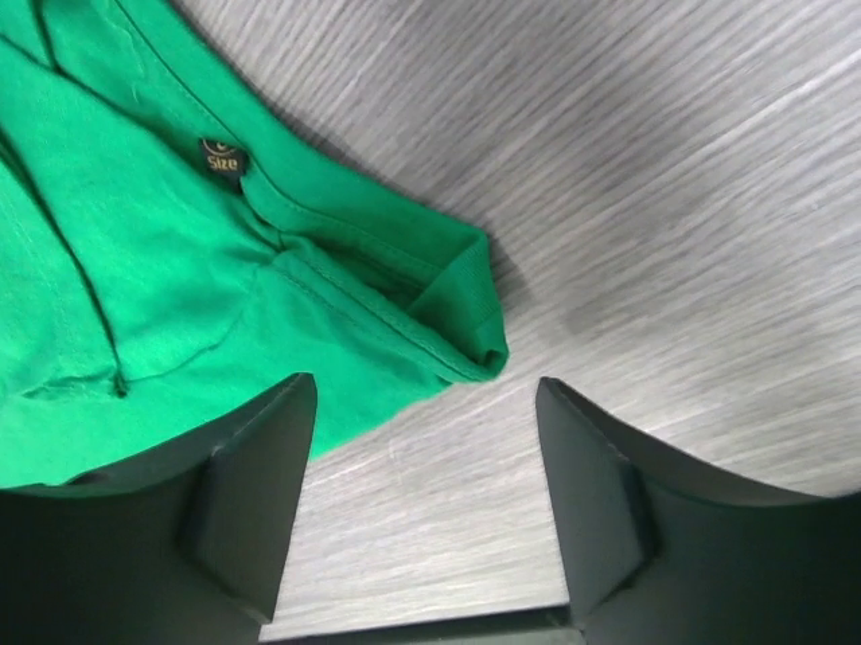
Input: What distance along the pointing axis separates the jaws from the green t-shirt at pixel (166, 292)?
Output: 5.3 cm.
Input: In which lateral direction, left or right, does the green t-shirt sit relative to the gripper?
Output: Left.
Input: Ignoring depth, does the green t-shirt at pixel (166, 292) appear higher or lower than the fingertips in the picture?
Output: Higher.
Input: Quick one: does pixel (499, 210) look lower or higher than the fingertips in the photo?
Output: Higher.
